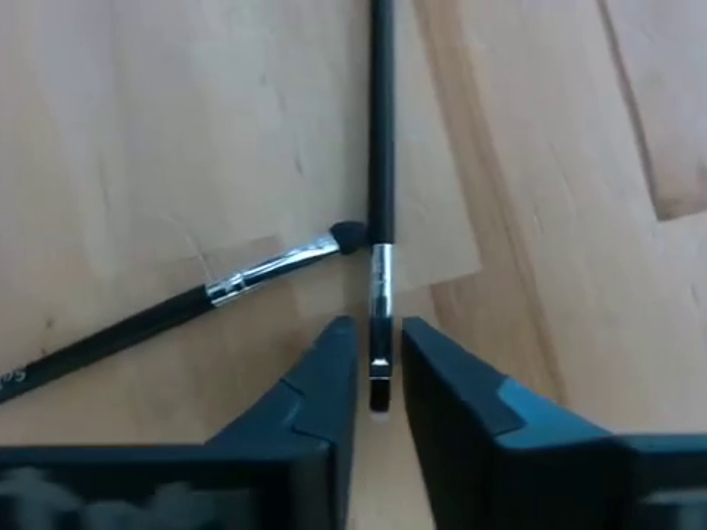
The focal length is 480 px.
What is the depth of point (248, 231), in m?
0.107
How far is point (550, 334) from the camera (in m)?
0.109
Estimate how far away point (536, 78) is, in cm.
10.8
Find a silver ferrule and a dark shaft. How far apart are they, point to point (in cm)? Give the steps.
Silver ferrule: pixel (249, 278), depth ≈ 10.6 cm
Dark shaft: pixel (174, 311), depth ≈ 10.5 cm
Difference in the image plane ≈ 1.8 cm
Depth difference = 10.6 - 10.5 = 0.1 cm
Straight-line distance = √(difference in the image plane² + depth difference²) = √(1.8² + 0.1²) = 1.8 cm
